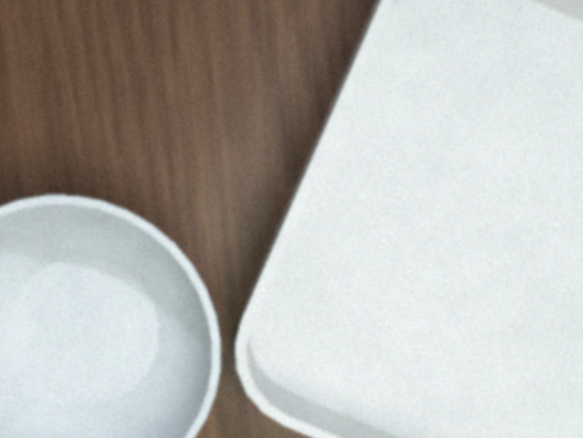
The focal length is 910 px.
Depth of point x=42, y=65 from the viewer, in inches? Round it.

14 in

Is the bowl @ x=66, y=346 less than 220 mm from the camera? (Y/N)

N

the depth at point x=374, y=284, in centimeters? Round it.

38 cm

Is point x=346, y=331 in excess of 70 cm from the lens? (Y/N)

N

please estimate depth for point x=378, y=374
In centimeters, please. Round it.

38 cm

